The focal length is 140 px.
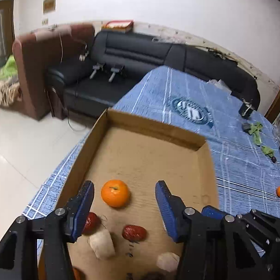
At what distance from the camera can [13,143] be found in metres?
1.008

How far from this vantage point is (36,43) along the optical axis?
2.377 ft

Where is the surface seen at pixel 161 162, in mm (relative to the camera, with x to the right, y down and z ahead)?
(38, 38, 240)

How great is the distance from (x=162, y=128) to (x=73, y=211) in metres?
0.216

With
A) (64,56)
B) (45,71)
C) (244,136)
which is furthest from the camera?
(64,56)

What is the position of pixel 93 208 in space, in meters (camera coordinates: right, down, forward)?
(-0.060, 0.090, 0.162)

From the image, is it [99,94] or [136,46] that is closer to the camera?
[99,94]

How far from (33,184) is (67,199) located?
1.039 m

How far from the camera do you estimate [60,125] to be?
1275 millimetres

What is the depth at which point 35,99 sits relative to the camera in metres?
1.068

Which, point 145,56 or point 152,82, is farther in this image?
point 145,56

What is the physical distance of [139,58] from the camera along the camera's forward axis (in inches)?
46.91

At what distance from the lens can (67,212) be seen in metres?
0.070

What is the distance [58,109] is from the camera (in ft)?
4.030

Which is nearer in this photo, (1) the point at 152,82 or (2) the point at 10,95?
(1) the point at 152,82

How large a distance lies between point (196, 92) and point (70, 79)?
101.8 cm

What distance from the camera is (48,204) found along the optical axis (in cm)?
15.2

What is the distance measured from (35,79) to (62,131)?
0.588 m

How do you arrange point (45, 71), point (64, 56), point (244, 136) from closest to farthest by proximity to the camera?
point (244, 136)
point (45, 71)
point (64, 56)

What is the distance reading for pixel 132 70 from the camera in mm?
1217

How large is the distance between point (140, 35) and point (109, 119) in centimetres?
134.5

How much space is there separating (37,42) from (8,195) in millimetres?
1291
